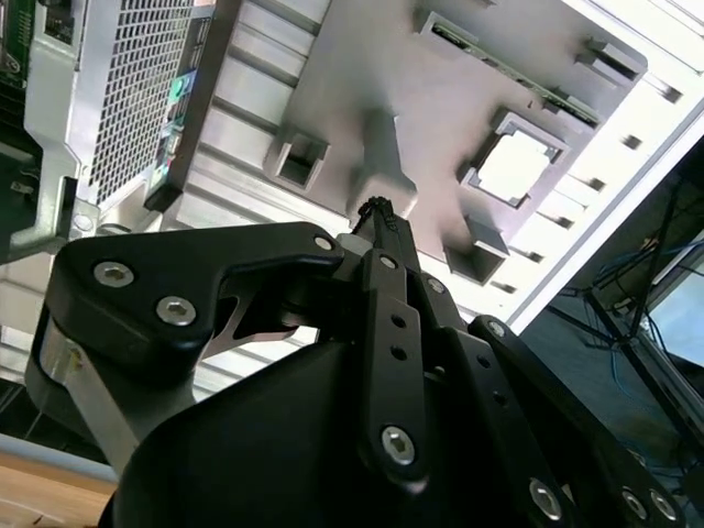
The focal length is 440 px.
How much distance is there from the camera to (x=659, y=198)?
1.238 meters

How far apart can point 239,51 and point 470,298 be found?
0.294m

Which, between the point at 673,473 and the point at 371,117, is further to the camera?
the point at 673,473

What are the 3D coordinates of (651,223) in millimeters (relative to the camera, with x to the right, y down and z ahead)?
(893, -109, 1278)

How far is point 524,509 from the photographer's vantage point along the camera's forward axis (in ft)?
0.207

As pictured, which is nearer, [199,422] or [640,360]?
[199,422]

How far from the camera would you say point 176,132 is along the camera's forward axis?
31.8 cm

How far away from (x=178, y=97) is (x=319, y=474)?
0.294 m

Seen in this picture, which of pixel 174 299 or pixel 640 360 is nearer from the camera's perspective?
pixel 174 299

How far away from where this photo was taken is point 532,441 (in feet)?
0.260

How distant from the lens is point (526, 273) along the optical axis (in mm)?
406

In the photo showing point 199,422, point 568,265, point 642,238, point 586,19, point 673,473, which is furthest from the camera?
point 673,473

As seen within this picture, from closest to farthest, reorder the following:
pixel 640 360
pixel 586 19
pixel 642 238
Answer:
pixel 586 19 → pixel 640 360 → pixel 642 238

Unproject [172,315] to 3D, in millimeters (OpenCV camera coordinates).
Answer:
(-31, 9, 75)

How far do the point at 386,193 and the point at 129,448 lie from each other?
167 millimetres

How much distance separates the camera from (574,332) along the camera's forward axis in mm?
1465

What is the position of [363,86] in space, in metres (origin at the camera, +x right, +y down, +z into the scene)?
(0.010, -0.128, 0.320)

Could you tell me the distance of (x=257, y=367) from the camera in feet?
1.575

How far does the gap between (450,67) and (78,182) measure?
0.813 ft

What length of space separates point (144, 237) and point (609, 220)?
39.1 cm

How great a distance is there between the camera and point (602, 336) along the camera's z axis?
110.2cm

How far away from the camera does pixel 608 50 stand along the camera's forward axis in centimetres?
27.8
